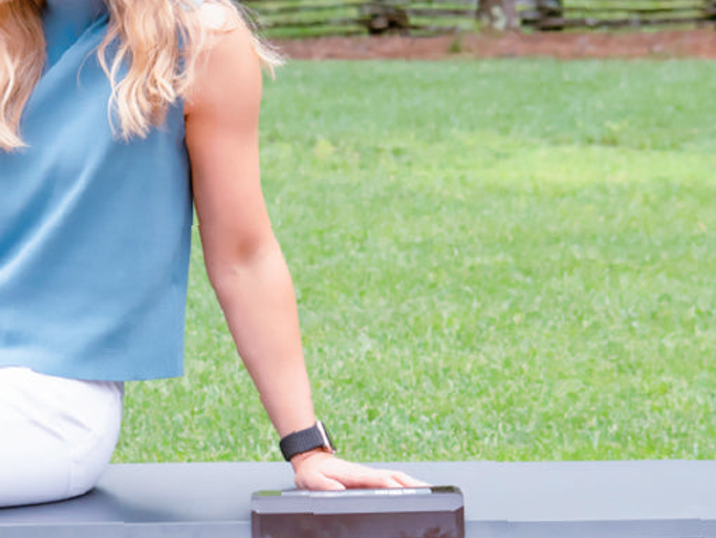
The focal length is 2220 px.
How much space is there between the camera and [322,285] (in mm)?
10690

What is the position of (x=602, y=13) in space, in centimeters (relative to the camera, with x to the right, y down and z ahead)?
(314, -327, 2879)

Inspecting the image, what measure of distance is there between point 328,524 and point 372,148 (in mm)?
13139

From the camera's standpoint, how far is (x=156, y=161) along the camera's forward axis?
325 cm

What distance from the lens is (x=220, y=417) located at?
7.82 meters

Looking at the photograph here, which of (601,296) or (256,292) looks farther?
(601,296)

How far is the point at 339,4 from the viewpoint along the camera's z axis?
29.3 m

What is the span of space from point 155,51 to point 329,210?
32.6 ft

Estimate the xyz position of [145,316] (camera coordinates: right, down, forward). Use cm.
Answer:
(-31, 7, 326)

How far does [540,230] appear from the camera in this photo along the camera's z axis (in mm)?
12486

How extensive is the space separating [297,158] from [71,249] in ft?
40.4

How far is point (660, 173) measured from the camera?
48.9 ft

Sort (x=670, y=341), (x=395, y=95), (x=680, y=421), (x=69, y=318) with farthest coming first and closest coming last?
1. (x=395, y=95)
2. (x=670, y=341)
3. (x=680, y=421)
4. (x=69, y=318)

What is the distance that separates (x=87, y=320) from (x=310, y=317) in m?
6.67

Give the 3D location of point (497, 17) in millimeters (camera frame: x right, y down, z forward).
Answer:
(1682, -3030, 27067)

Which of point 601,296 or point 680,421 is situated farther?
point 601,296

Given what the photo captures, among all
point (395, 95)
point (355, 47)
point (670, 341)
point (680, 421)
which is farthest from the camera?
point (355, 47)

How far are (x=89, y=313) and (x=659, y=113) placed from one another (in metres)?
15.6

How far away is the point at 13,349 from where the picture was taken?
127 inches

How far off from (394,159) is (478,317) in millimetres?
5674

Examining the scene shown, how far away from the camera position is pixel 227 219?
10.9 feet

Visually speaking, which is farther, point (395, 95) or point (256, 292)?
point (395, 95)

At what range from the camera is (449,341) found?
9.33 m
